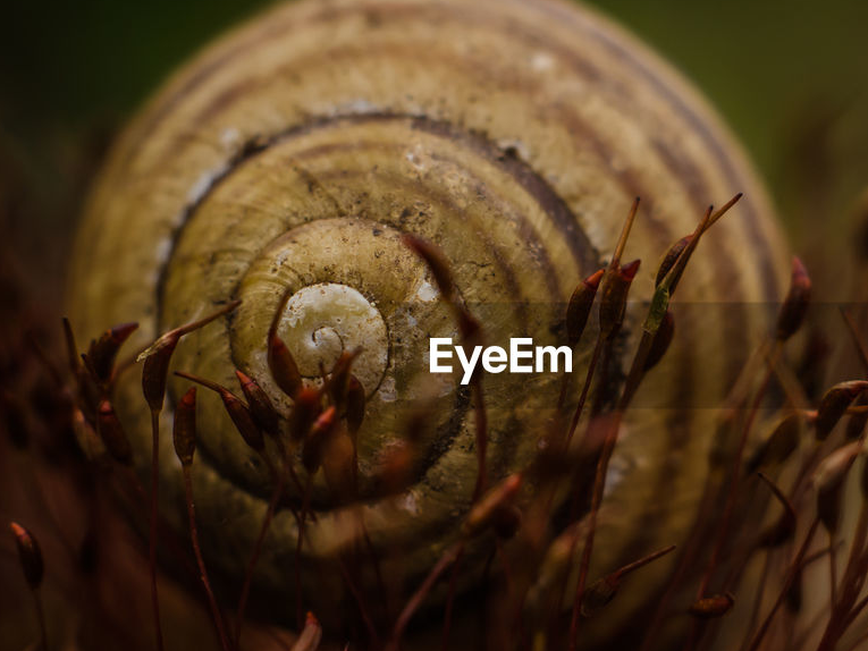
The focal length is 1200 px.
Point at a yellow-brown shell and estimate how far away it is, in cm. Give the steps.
Location: (452, 177)
Endpoints: (79, 241), (783, 241)
Size in the image = 783 - 79 = 704 px
Actual size ≈ 2.1 cm
Distance from the camera = focal length × actual size / size in the image = 1200 × 2.1 / 704 = 3.6 cm
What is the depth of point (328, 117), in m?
0.04
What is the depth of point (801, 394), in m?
0.04
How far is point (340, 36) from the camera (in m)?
0.04
